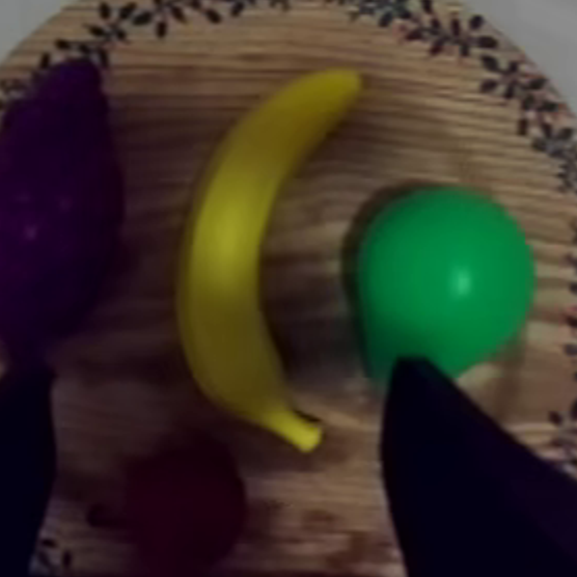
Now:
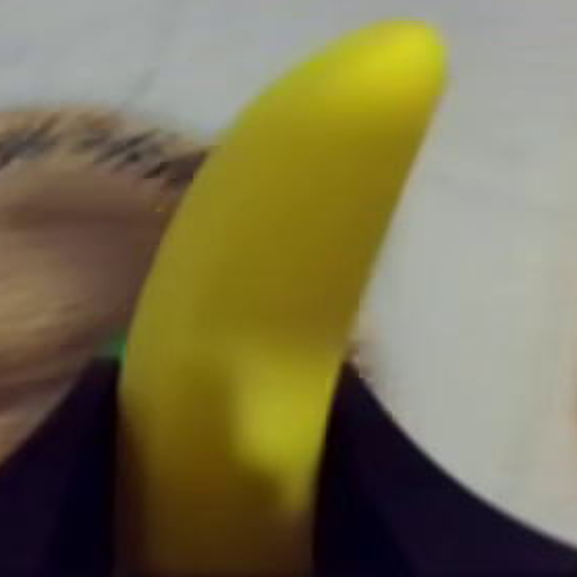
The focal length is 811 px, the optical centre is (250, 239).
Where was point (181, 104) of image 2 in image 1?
out of view
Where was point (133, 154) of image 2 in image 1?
[394, 14]
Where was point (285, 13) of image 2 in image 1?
out of view
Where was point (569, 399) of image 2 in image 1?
out of view
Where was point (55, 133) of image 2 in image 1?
out of view
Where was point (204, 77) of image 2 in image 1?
out of view
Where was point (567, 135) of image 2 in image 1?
out of view
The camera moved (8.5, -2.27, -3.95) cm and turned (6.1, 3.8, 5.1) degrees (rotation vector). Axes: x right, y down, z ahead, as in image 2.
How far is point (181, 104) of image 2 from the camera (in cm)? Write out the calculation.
Same point in image 1: out of view, so can't triangulate
Estimated depth ≈ 38.8 cm
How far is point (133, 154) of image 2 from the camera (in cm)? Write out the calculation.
Same point in image 1: (394, 14)
Lens distortion: too large to triangulate
Estimated depth ≈ 37.2 cm
